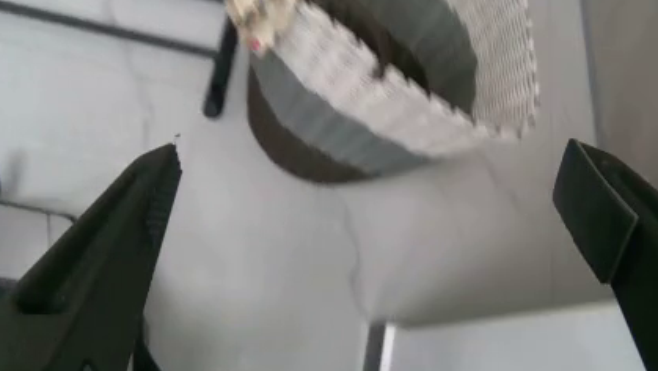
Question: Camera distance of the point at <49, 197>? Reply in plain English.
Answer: The range from the camera to the point at <49, 197> is 0.90 metres.

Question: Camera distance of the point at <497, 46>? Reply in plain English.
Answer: The range from the camera to the point at <497, 46> is 0.78 metres.

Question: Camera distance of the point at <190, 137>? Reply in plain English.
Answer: The range from the camera to the point at <190, 137> is 1.00 metres.

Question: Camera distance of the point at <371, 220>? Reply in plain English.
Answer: The range from the camera to the point at <371, 220> is 1.05 metres.

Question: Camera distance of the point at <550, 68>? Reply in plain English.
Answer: The range from the camera to the point at <550, 68> is 1.31 metres.

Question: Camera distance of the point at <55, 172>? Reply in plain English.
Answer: The range from the camera to the point at <55, 172> is 0.92 metres.

